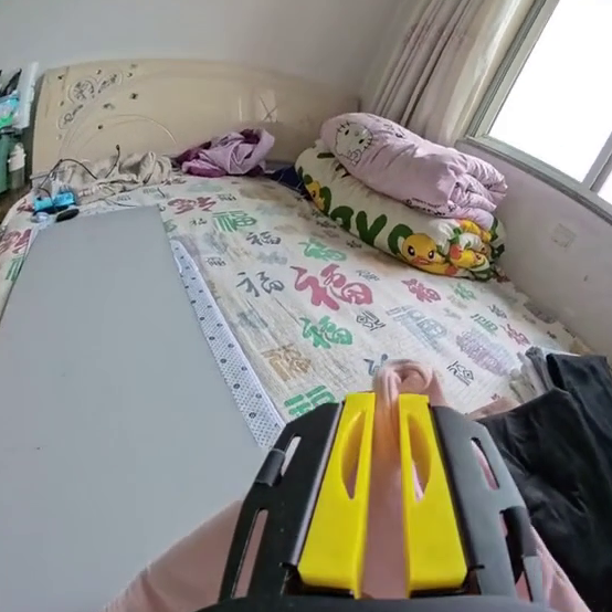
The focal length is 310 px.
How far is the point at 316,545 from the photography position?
57 millimetres

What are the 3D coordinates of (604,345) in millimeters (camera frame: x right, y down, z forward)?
(1450, 102, 1045)

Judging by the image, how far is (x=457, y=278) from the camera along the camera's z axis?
1308 mm

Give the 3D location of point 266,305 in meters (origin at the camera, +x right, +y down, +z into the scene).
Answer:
(-0.098, -0.003, 0.788)

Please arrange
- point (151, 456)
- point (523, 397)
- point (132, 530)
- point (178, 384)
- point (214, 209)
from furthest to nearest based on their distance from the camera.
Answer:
point (214, 209), point (523, 397), point (178, 384), point (151, 456), point (132, 530)

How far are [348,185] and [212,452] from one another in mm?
1374

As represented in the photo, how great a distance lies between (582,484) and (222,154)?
2104mm

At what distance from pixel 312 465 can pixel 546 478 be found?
0.486m

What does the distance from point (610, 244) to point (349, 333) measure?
140.2 cm

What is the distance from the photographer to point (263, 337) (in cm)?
68.5

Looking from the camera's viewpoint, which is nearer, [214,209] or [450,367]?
[450,367]

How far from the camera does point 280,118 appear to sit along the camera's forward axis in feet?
6.558

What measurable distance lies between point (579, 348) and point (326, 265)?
1.249m

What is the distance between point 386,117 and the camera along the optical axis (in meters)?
1.894

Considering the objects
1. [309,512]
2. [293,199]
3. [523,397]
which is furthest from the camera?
[293,199]

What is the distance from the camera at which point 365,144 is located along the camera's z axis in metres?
1.393

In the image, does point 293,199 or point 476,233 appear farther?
point 293,199

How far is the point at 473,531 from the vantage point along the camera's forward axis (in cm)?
5.0

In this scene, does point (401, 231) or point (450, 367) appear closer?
point (450, 367)

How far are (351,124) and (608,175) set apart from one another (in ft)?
4.507

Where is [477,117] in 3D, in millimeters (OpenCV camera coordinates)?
(980, -1292, 1650)

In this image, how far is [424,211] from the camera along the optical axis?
46.81 inches

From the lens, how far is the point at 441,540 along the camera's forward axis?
0.051 metres
